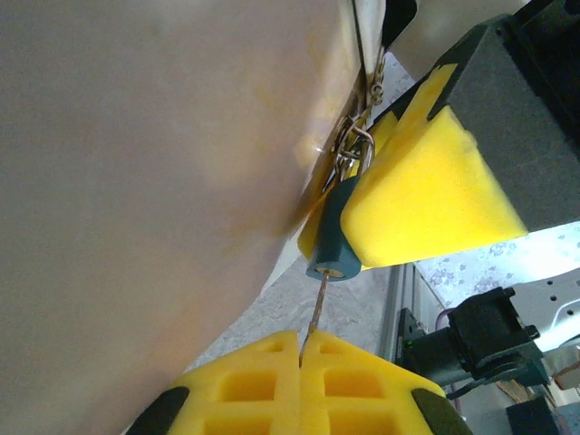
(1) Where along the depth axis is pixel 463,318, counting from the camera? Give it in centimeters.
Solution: 38.9
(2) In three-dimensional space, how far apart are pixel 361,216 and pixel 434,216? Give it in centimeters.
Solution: 1.5
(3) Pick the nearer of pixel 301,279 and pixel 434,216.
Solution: pixel 434,216
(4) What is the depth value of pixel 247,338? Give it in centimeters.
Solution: 26.6
